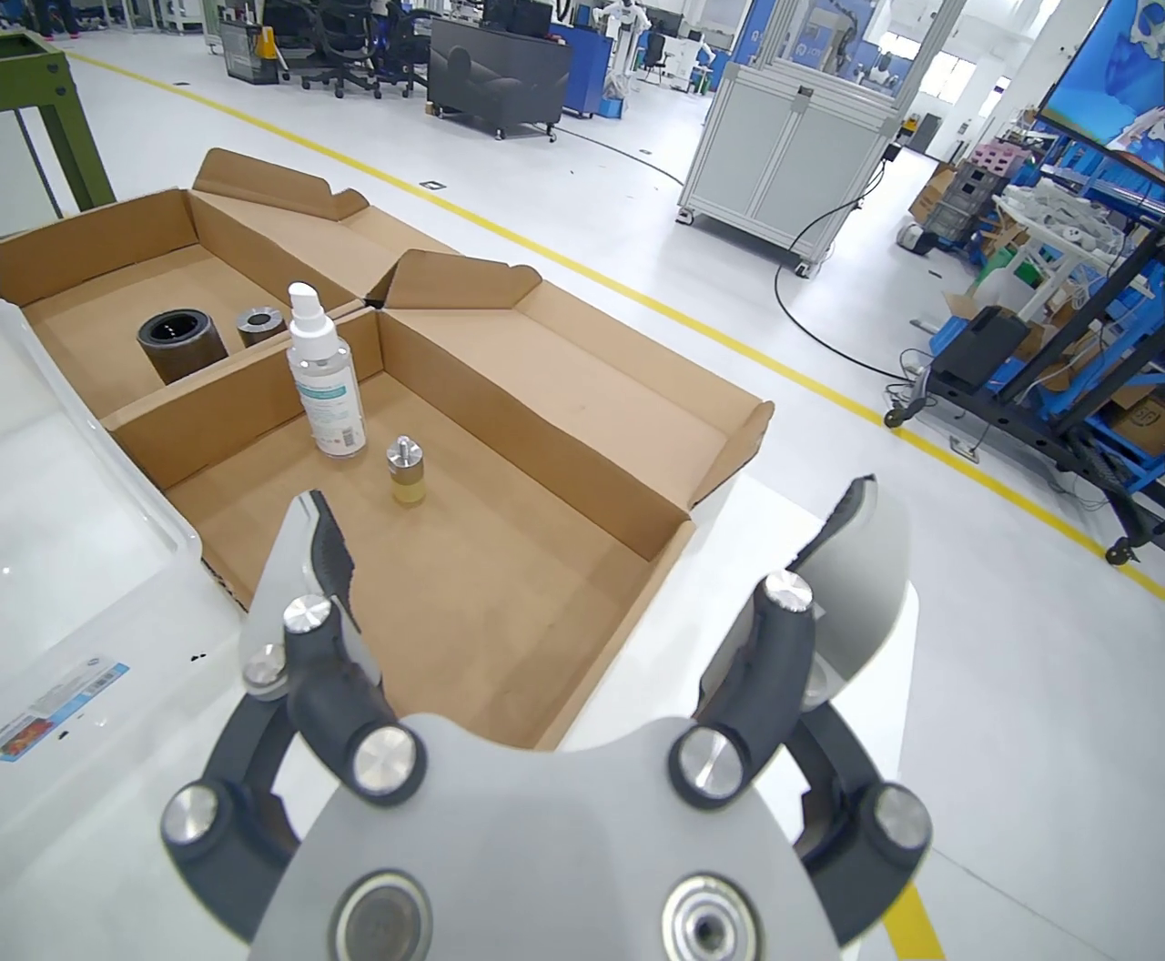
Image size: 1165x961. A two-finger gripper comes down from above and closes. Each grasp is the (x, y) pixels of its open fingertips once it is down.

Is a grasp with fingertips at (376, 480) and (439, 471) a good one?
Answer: Yes

